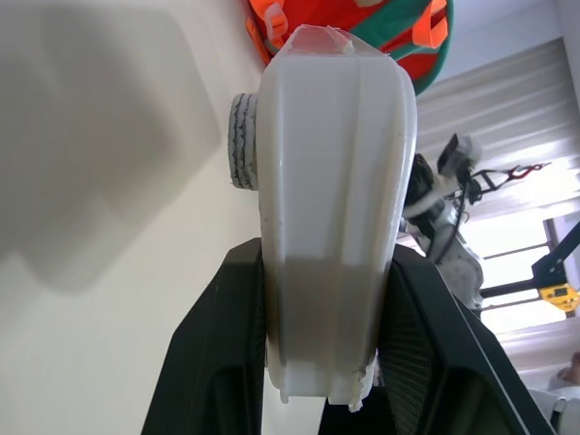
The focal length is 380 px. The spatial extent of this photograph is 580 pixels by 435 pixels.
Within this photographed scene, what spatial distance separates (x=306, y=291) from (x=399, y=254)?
20 millimetres

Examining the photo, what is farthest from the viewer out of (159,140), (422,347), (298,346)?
(159,140)

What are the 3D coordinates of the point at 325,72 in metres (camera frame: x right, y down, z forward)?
(0.006, -0.024, 0.065)

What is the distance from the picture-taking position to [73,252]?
14.3cm

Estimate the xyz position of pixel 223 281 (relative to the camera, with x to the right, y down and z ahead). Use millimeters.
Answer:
(-12, 12, 70)

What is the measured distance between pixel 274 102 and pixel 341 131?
1.2cm

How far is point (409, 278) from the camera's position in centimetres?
7.0

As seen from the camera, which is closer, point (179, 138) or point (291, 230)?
point (291, 230)

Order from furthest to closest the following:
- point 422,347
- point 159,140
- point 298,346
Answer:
point 159,140 > point 298,346 > point 422,347

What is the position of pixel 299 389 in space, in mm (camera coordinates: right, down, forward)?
(2, 39, 87)

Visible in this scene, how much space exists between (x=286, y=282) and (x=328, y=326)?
13mm

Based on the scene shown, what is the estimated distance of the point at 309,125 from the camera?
0.066 metres

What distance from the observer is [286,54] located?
6.7 cm

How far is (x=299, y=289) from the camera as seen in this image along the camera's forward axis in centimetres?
7.4

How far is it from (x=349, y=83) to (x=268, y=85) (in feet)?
0.045

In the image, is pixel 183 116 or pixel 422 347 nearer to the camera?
pixel 422 347

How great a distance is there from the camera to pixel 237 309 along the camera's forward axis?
64 millimetres

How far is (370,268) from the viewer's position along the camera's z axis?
0.071m

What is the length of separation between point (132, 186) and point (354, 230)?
0.470 ft

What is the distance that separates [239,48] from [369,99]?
0.333 m

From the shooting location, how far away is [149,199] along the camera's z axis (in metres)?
0.191

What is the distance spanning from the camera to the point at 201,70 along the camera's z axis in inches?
10.89
